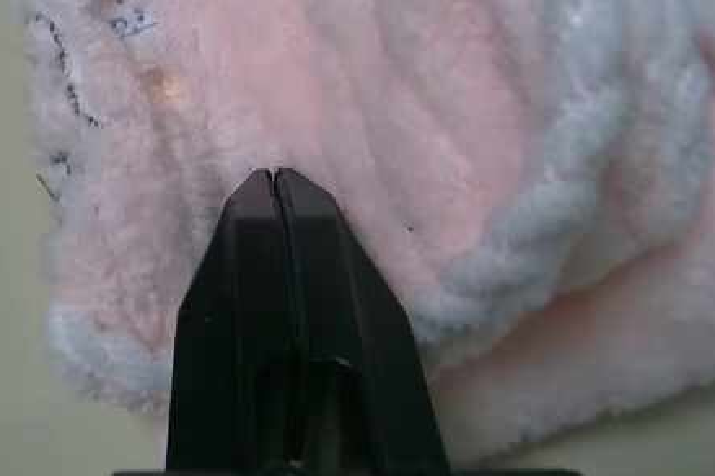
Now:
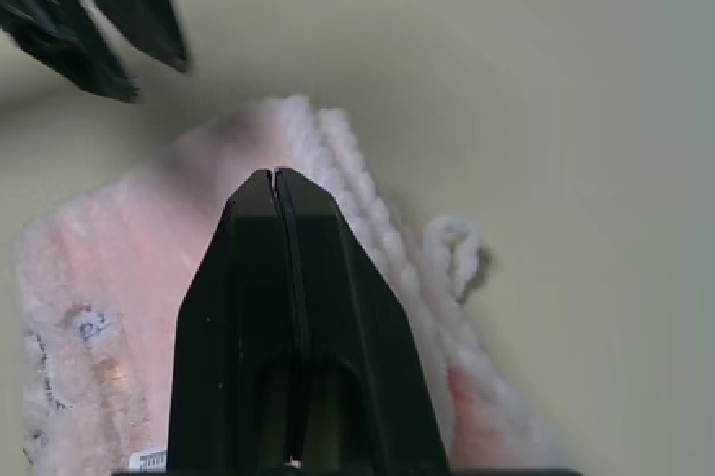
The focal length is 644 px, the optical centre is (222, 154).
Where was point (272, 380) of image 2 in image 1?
on the gripper
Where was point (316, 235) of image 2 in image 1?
on the gripper
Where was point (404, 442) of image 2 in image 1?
on the gripper
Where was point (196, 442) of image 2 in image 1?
on the gripper
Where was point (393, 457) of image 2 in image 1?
on the gripper
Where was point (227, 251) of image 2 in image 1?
on the gripper
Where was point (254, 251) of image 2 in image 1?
on the gripper
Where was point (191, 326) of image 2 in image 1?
on the gripper
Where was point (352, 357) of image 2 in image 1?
on the gripper
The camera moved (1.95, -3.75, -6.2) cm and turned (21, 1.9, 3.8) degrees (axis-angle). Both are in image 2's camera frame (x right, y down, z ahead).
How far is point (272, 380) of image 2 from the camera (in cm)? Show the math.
Same point in image 1: it moves with the camera, so can't triangulate
Depth by eye ≈ 8.7 cm
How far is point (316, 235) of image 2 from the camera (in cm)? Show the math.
Same point in image 1: it moves with the camera, so can't triangulate
Depth by eye ≈ 10.5 cm
